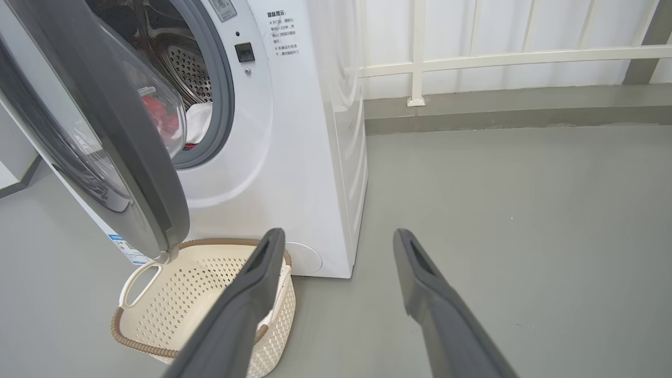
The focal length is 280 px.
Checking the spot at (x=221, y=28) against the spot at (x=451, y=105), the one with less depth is the spot at (x=221, y=28).
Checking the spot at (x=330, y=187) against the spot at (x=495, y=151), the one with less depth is the spot at (x=330, y=187).
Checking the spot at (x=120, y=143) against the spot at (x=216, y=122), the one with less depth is the spot at (x=120, y=143).
